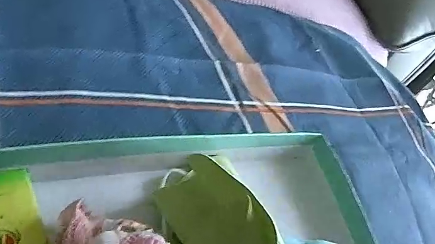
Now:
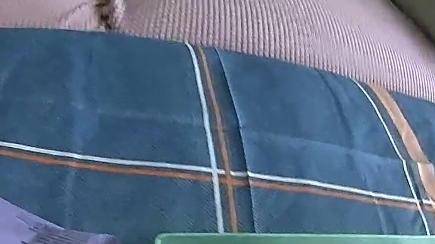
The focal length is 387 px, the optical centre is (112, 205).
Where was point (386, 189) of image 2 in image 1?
[189, 92]
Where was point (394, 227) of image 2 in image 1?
[197, 130]
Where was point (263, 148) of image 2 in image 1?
[18, 64]
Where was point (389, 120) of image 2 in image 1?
[202, 23]
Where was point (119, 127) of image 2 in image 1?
out of view
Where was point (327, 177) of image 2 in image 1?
[102, 85]
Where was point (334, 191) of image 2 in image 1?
[110, 99]
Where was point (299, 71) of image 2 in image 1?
out of view
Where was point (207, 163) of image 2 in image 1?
out of view
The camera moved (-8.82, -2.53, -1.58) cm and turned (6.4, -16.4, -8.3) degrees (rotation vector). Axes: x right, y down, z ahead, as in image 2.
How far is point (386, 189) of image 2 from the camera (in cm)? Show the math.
Match in image 1: (189, 92)
Lens distortion: too large to triangulate
Estimated depth ~ 26.2 cm
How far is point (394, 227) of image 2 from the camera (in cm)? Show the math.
Match in image 1: (197, 130)
Lens distortion: too large to triangulate
Estimated depth ~ 24.3 cm
